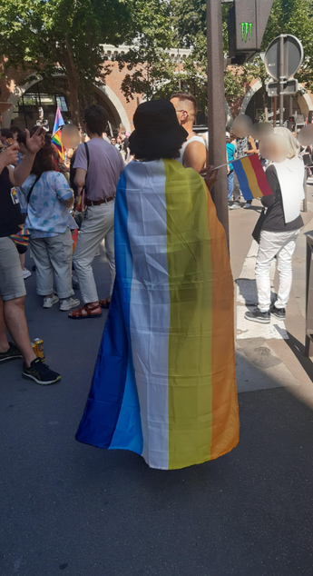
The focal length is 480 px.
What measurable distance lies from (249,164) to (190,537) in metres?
1.90

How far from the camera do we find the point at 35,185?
482 cm

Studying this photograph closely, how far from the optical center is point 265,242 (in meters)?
4.23

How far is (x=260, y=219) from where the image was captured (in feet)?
14.1

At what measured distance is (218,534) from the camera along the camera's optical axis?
6.75 feet

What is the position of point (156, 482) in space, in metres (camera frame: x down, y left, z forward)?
(0.98, 0.00, 2.41)

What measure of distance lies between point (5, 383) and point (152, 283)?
192 centimetres

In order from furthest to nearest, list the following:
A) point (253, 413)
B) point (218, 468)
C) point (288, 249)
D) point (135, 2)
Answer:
point (135, 2) > point (288, 249) > point (253, 413) > point (218, 468)

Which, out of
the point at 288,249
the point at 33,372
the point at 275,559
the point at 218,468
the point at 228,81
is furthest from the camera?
the point at 228,81

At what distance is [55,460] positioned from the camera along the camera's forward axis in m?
2.62

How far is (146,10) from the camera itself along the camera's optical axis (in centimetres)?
2106

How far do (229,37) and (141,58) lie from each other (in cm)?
2355

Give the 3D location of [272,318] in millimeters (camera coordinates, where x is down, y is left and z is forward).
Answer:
(284, -1087, 4488)

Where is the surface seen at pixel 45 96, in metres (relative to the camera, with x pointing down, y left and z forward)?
(-12.23, 7.09, 30.70)

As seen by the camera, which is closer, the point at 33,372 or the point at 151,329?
the point at 151,329

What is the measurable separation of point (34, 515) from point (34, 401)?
1.14m

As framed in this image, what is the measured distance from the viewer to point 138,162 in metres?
2.25

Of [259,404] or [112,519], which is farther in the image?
[259,404]

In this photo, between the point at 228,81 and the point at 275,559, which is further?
the point at 228,81

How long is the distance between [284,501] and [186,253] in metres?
1.24

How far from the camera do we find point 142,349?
7.33 ft

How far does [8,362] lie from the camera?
398 cm

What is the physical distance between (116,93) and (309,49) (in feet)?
44.4
